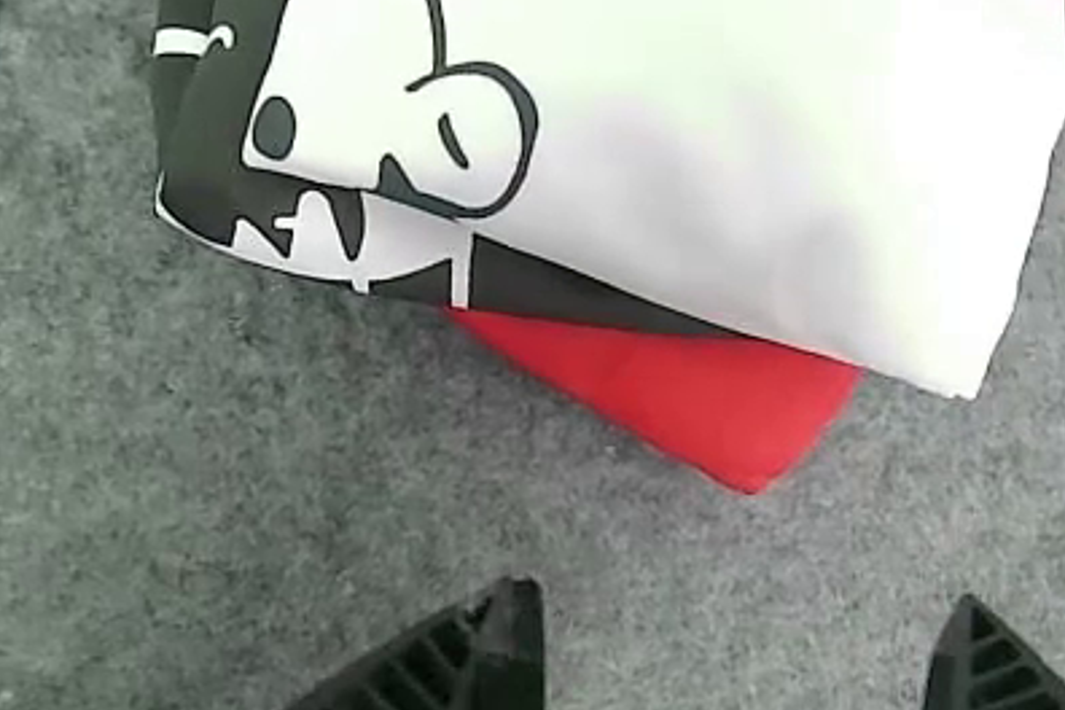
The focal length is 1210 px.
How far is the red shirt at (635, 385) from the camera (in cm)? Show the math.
Real size ≈ 7.3 cm
Endpoints: (490, 347), (820, 434)
Size in the image = √((820 − 490)² + (434 − 347)²) = 341 px
Depth = focal length × real size ÷ size in the image = 1210 × 7.3 ÷ 341 = 25.9 cm
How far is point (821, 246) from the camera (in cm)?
20.8
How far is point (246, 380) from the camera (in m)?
0.259
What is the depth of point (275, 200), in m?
0.225
